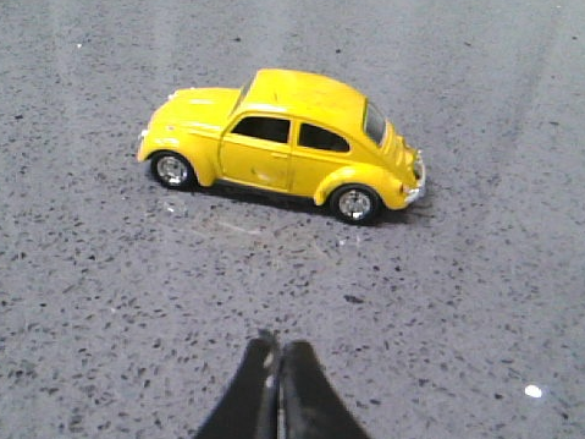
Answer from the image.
- I'm trying to tell which is farther from the camera, the spot at <426, 357> or the yellow beetle near <281, 144>.
Options: the spot at <426, 357> | the yellow beetle near <281, 144>
- the yellow beetle near <281, 144>
- distance the yellow beetle near <281, 144> and the spot at <61, 318>
Options: 50 mm | 94 mm
- 94 mm
- The spot at <375, 164> and the spot at <426, 357>: distance?
Options: 137 mm | 72 mm
- 72 mm
- Check whether the distance from the camera to the spot at <61, 318> exceeds 90 mm.
Options: Yes | No
- Yes
- How much distance lies between the spot at <170, 106> and the spot at <182, 426>, point to point?
Options: 52 mm | 81 mm | 126 mm | 34 mm
- 126 mm
- Compared with the spot at <266, 23>, is the spot at <170, 106> closer to the camera?
Options: Yes | No
- Yes
- Does the spot at <182, 426> appear deeper in the image than the spot at <219, 111>?
Options: Yes | No
- No
- How far from the camera would you say the spot at <375, 164> is?
Options: 216 mm | 48 mm | 102 mm
- 216 mm
